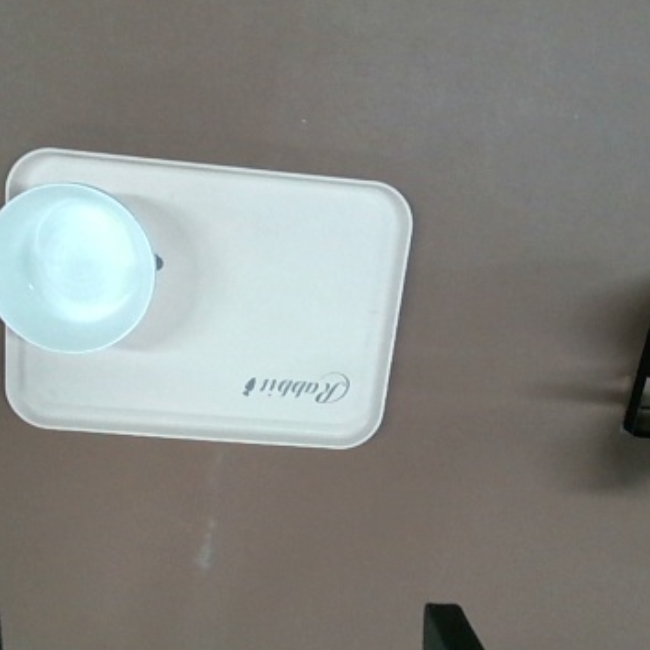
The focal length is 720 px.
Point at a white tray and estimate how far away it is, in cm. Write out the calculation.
Position in the image: (262, 343)
Endpoints: (185, 436), (213, 165)
Apparent size = sqrt((213 - 185)**2 + (436 - 165)**2) = 272 px
Actual size ~ 22.0 cm
Depth = focal length * actual size / apparent size = 720 * 22.0 / 272 = 58.2 cm
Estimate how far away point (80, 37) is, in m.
0.507
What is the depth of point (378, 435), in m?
0.610
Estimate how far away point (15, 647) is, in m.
0.647
